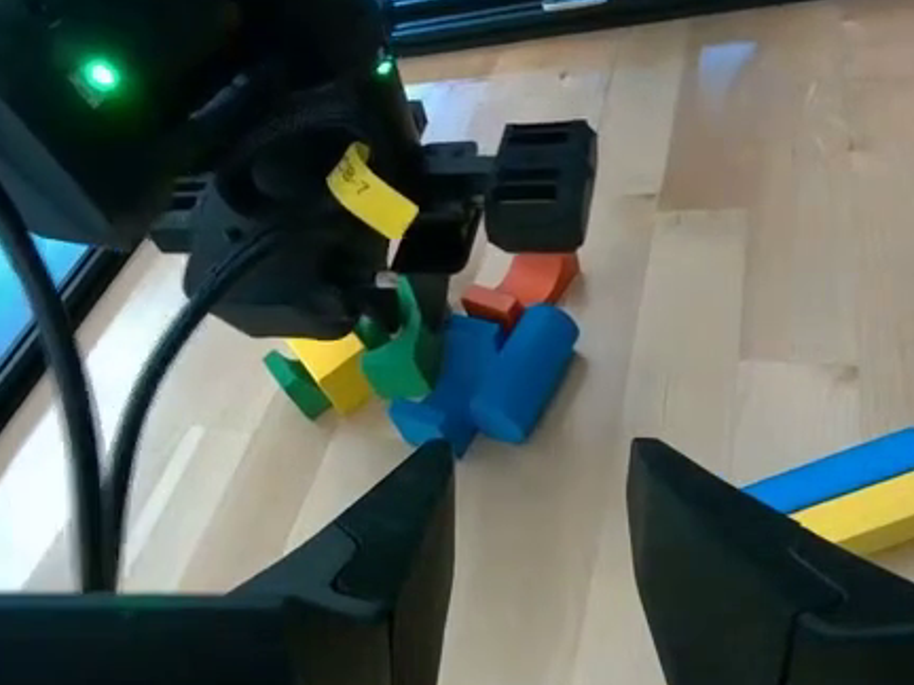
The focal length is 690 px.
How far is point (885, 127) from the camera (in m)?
0.36
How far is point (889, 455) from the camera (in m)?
0.23
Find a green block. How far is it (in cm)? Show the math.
Pixel: (295, 381)
Endpoints: (272, 351), (321, 415)
Apparent size = √((321 − 272)² + (415 − 351)²) = 81 px
Real size ≈ 4.1 cm
Depth = focal length × real size ÷ apparent size = 690 × 4.1 ÷ 81 = 34.9 cm
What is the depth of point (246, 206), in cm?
20.9
